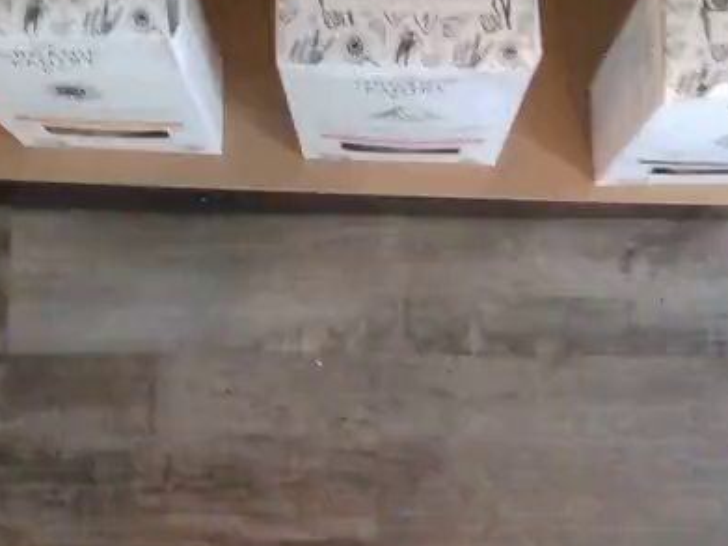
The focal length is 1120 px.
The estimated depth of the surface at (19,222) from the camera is 77 cm.
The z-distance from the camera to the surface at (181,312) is 76 cm.
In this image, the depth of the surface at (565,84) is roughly 71 cm.
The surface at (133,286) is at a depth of 76 cm.
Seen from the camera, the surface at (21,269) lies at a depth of 77 cm.
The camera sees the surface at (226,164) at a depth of 70 cm.
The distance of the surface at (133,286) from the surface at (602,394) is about 32 cm.
